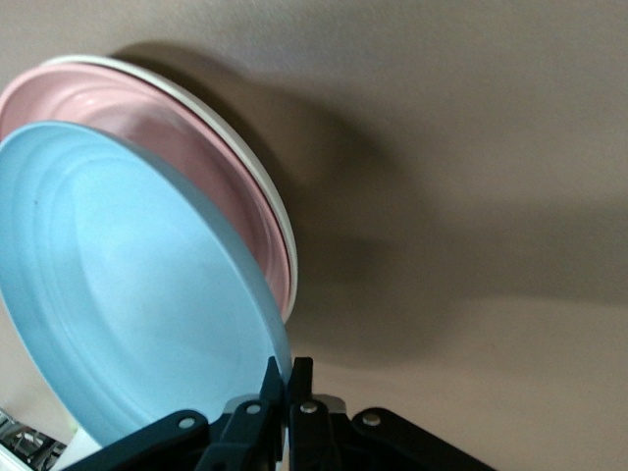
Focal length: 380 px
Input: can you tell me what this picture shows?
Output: a black gripper is at the edge of a light blue plate, with a pink plate and an off-white one behind it, against a plain beige surface with shadows on it.
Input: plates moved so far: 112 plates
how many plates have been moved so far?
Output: 112 plates
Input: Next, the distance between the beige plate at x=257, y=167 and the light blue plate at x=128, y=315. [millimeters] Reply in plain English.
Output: ~118 mm
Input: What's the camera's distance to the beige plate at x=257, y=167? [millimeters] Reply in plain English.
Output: Roughly 175 mm.
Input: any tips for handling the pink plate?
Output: hold it firmly by the rim
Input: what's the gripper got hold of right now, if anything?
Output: it looks like it's gripping the rim of the light blue plate.
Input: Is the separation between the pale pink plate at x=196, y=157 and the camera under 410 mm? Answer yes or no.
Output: yes
